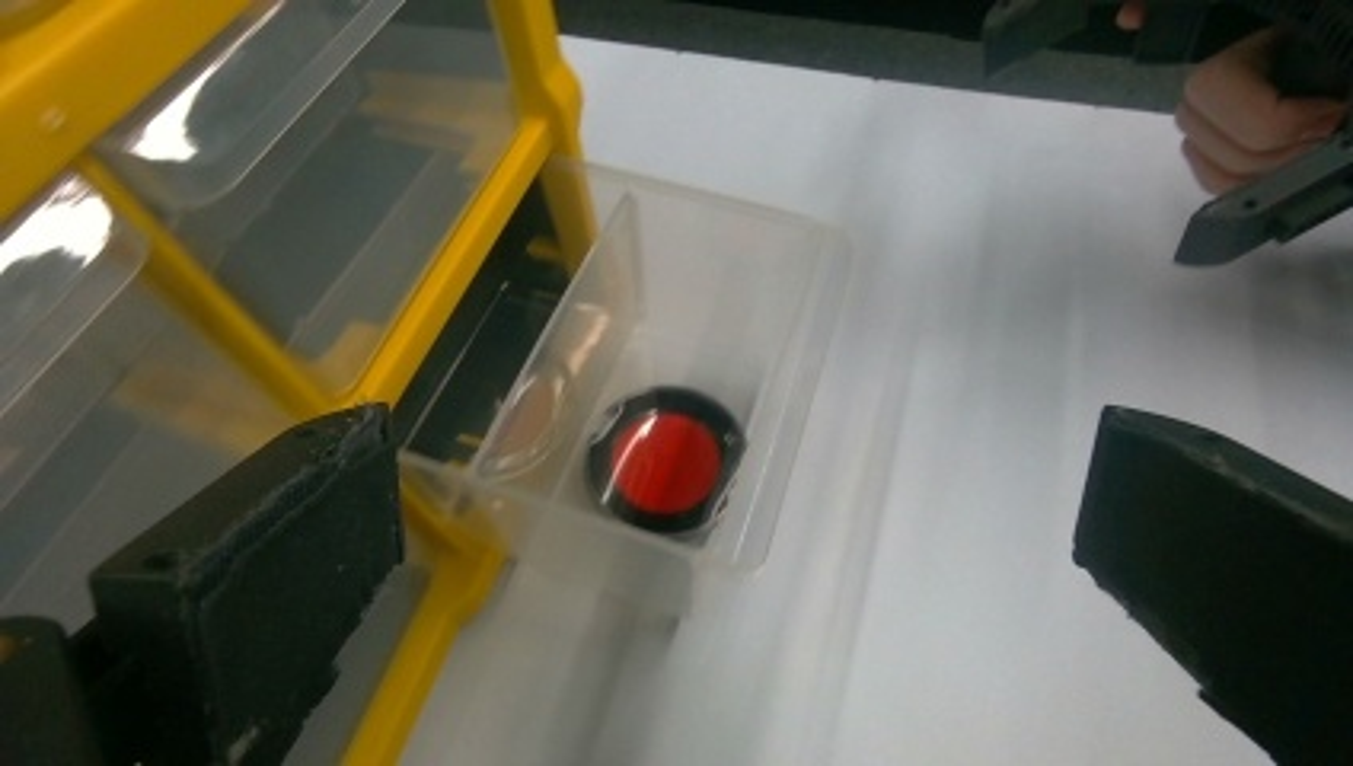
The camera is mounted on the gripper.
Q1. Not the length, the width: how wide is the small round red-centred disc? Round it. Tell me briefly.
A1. 4 cm, roughly.

